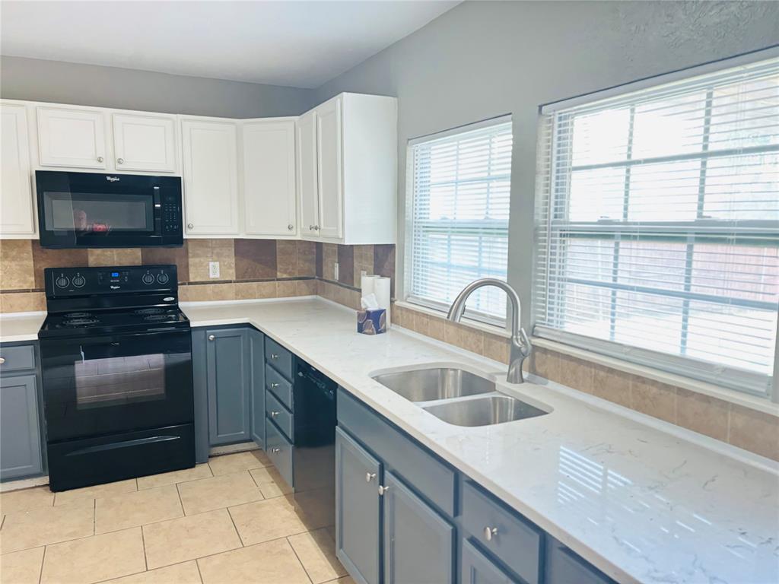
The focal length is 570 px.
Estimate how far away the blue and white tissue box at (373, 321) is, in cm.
299.4
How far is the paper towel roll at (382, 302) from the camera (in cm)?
309.6
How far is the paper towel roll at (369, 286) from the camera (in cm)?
313.3
